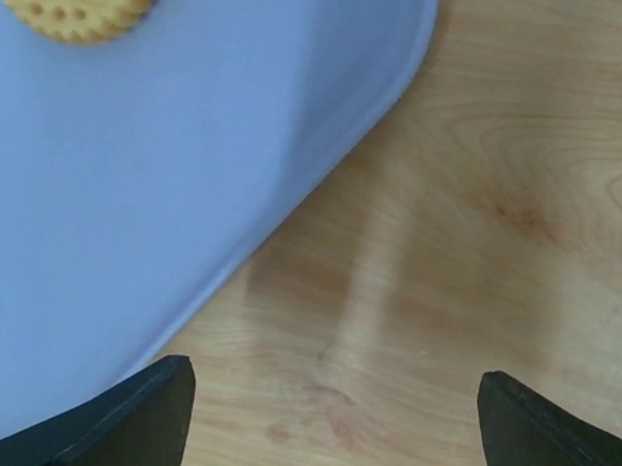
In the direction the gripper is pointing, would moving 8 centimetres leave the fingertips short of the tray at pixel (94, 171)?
Nope.
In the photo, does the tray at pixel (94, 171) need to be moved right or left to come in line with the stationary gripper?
Right.
